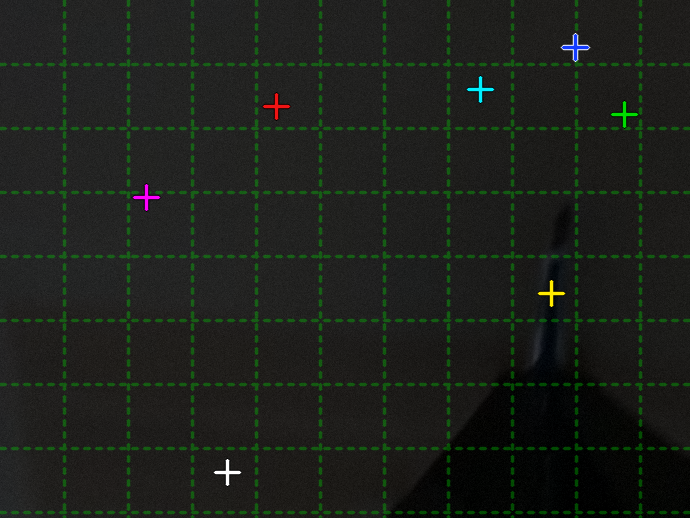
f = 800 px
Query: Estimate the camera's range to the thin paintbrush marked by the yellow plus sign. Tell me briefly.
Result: It's roughly 103 millimeters from the lens.
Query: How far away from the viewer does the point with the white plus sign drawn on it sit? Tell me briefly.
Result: Close to 126 millimeters.
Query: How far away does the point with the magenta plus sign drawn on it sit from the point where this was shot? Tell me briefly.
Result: Looks like 113 millimeters.
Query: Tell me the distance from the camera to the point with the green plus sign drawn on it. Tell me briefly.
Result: 94 millimeters, roughly.
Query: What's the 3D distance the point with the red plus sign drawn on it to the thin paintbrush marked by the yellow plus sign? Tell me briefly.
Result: Looks like 43 millimeters.
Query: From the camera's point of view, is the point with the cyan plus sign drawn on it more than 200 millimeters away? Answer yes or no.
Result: no
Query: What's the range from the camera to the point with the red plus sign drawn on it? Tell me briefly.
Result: Close to 105 millimeters.
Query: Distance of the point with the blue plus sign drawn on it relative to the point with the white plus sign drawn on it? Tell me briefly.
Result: Around 81 millimeters, point to point.
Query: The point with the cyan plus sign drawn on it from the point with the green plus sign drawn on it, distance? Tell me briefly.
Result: Best guess: 18 millimeters.
